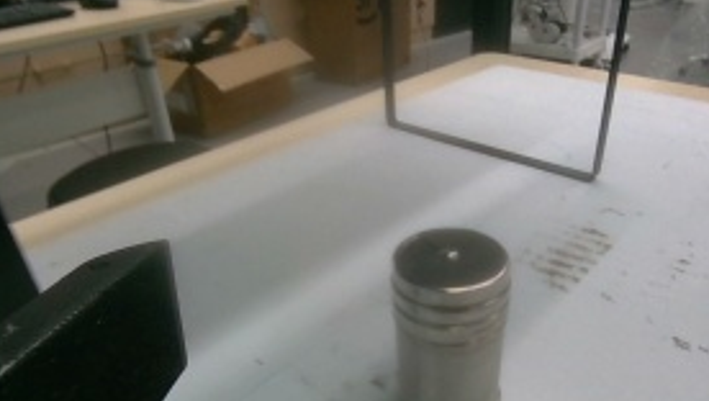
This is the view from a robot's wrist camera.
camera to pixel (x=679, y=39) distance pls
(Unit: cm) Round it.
265 centimeters
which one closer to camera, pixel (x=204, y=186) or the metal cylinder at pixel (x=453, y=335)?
the metal cylinder at pixel (x=453, y=335)
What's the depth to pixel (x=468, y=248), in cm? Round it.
19 centimeters
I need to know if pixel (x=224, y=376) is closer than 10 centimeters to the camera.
no
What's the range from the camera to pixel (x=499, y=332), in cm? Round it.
19 centimeters
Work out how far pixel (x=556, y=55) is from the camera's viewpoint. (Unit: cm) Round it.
264 centimeters
